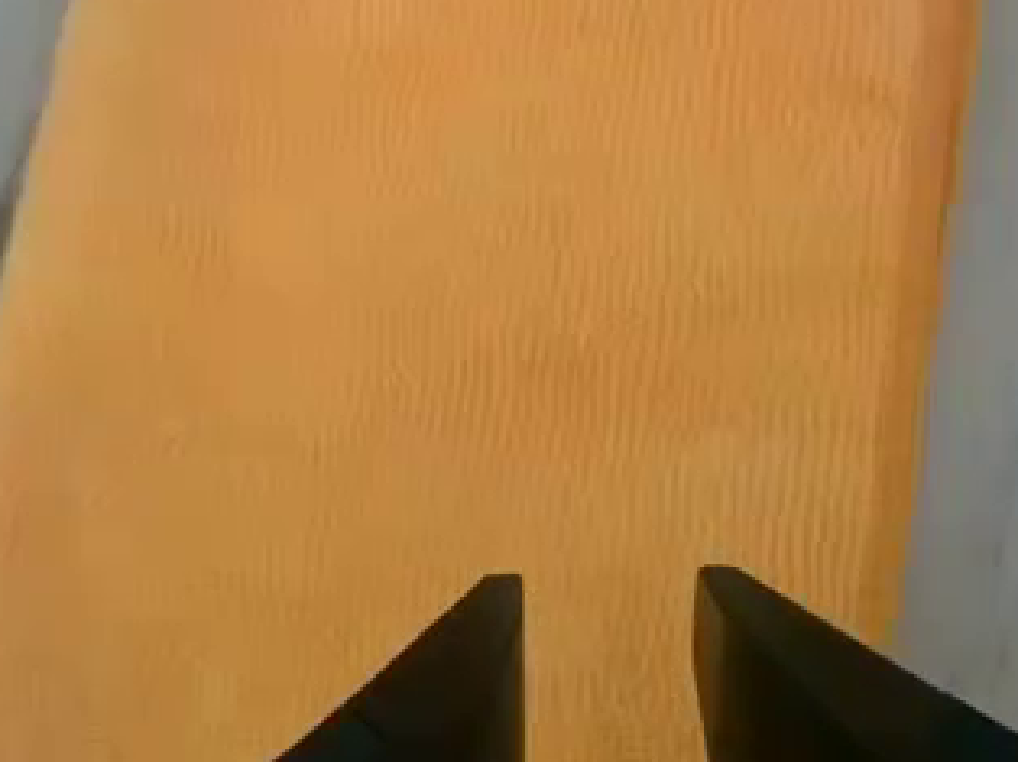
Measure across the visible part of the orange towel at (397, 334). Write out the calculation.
Actual span ≈ 15.0 cm
Edges: (19, 240), (912, 464)
Apparent span = sqrt((912 - 19)^2 + (464 - 240)^2) = 921 px
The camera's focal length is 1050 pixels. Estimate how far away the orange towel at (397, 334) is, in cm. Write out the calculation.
Distance from the camera = focal length * actual span / apparent span = 1050 * 15.0 / 921 = 17.1 cm
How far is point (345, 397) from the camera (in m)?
0.163
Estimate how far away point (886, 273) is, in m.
0.153
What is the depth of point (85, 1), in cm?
19.0
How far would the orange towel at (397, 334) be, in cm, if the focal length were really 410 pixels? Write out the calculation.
Distance from the camera = focal length * actual span / apparent span = 410 * 15.0 / 921 = 6.7 cm
